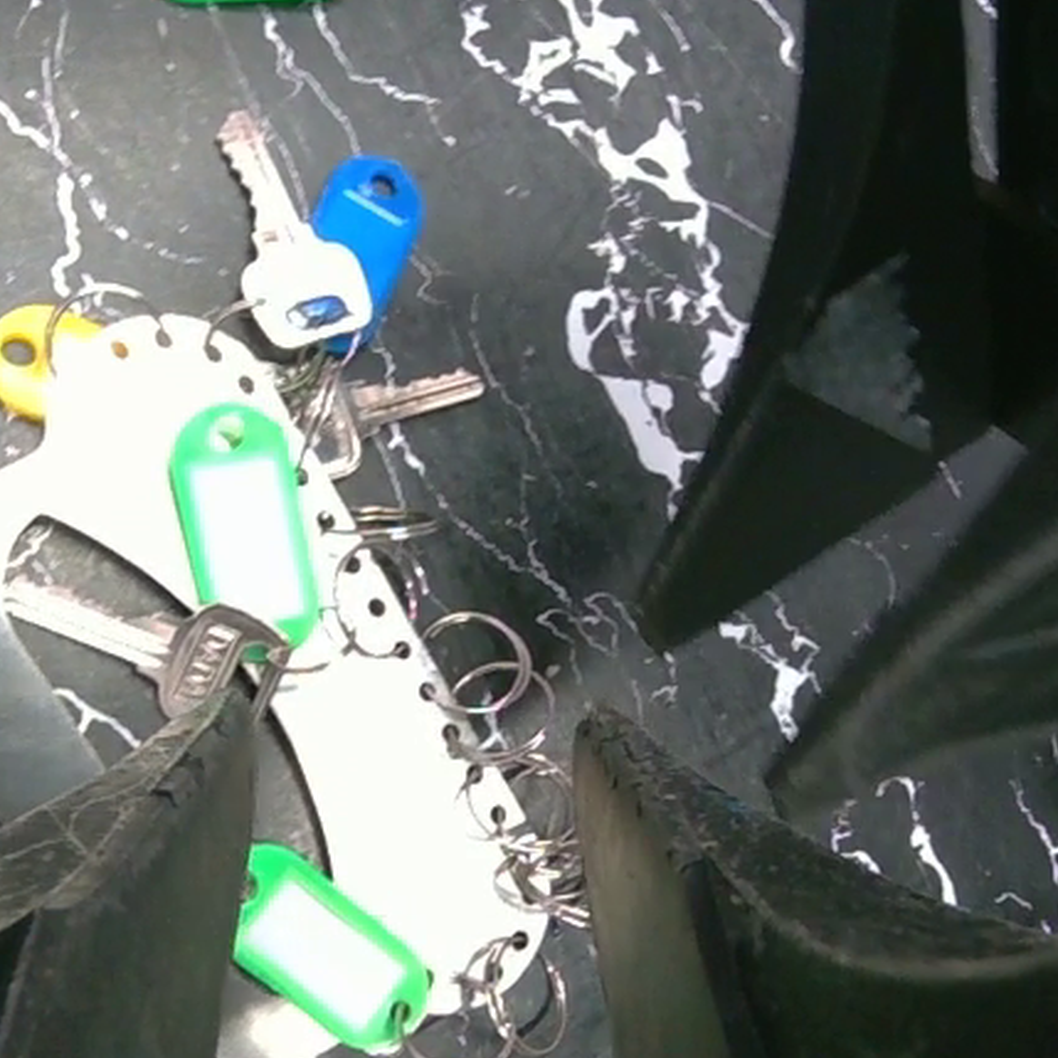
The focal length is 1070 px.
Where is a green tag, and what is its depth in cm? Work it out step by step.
Position in the image: (319, 950)
Edges: (285, 994), (358, 908)
Span in the image = sqrt((358 - 285)**2 + (994 - 908)**2) = 113 px
True span ~ 2.0 cm
Depth = focal length * true span / span in the image = 1070 * 2.0 / 113 = 18.9 cm
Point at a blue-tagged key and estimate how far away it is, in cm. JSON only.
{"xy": [371, 208], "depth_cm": 22.6}
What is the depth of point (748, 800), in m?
0.253
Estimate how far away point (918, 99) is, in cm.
14.9
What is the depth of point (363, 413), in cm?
22.3
